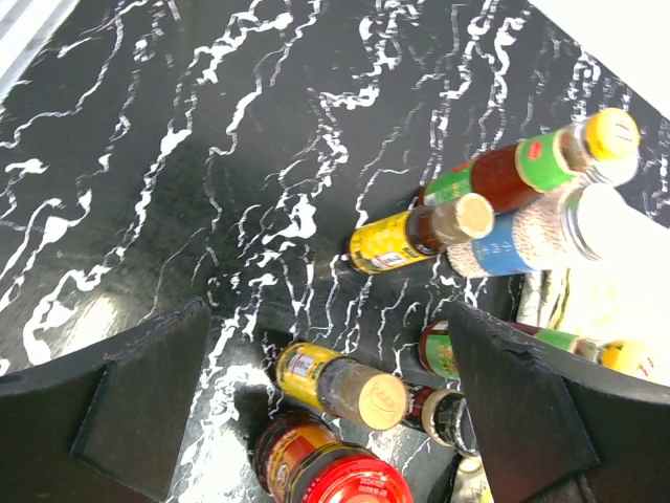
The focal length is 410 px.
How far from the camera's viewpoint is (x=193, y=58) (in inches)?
13.65

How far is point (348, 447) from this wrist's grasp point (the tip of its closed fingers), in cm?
12.8

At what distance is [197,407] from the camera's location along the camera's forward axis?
12.24 inches

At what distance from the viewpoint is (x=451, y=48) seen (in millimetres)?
460

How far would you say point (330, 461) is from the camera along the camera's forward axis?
221 millimetres

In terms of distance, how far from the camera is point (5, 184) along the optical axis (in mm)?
284

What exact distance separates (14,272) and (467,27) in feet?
1.665

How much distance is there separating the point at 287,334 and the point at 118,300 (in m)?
0.132

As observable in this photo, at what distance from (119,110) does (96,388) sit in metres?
0.307

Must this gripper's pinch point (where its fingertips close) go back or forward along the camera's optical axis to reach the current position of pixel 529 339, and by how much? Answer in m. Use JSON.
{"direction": "back", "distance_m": 0.044}

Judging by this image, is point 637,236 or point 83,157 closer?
point 83,157

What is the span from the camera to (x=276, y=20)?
15.04 inches

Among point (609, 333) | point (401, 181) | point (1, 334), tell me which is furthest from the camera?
point (609, 333)

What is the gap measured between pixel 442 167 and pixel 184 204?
26.1 centimetres

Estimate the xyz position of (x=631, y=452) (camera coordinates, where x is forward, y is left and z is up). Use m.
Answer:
(0.060, -0.044, -0.029)

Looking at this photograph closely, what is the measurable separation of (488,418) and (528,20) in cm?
56.9

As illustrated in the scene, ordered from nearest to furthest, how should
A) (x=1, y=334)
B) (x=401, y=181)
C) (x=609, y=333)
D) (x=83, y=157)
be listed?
(x=1, y=334) → (x=83, y=157) → (x=401, y=181) → (x=609, y=333)

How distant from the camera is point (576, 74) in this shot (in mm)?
537

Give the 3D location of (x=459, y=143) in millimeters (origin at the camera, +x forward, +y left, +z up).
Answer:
(445, -134, 123)

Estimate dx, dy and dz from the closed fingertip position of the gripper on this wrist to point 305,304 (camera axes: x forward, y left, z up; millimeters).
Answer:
(205, 25, -23)

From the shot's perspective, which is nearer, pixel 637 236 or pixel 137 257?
pixel 137 257

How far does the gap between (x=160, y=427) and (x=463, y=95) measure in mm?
457

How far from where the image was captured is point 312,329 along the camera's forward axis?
354 mm

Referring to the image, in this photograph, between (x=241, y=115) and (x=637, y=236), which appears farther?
(x=637, y=236)

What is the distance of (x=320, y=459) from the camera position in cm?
22.8

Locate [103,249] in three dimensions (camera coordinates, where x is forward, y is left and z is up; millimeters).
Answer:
(302, 174, 4)

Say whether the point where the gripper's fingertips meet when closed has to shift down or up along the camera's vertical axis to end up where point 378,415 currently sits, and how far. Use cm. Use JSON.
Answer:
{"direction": "down", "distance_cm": 6.0}
